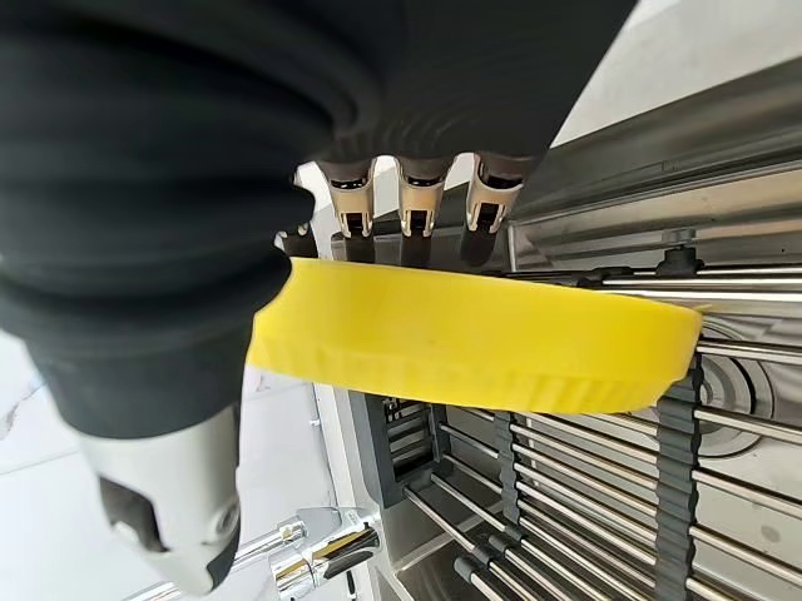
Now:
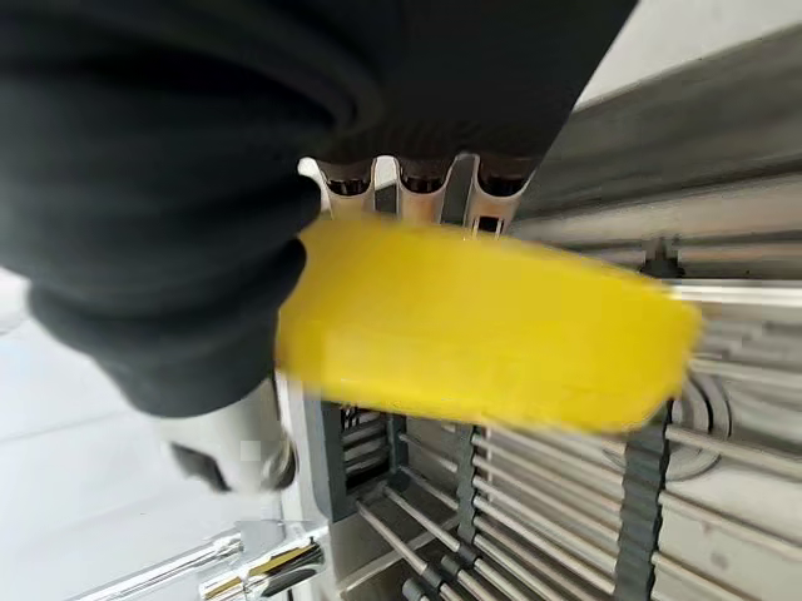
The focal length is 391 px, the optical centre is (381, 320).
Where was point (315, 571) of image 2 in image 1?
[371, 553]
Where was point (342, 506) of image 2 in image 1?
[392, 493]
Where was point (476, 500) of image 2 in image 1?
[519, 483]
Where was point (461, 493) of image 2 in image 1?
[504, 478]
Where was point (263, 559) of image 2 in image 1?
[323, 543]
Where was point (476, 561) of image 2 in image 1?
[523, 540]
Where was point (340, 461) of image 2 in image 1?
[387, 451]
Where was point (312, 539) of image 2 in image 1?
[367, 524]
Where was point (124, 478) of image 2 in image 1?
hidden
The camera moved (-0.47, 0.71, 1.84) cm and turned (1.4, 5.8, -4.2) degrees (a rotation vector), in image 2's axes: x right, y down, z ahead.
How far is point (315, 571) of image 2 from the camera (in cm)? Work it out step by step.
Match in image 1: (371, 553)
Lens distortion: small
With the camera's turn undone = (371, 553) rotated by (-1.4, -5.8, 4.2) degrees = (313, 566)
Shift in y = 566 - 571 = -5 px, too small to triangulate
Depth ≈ 34.6 cm
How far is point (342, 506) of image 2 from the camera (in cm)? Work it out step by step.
Match in image 1: (392, 493)
Lens distortion: small
With the camera's turn undone = (392, 493) rotated by (-1.4, -5.8, 4.2) degrees = (339, 504)
Shift in x = 339 - 342 = -3 px, too small to triangulate
Depth ≈ 32.2 cm
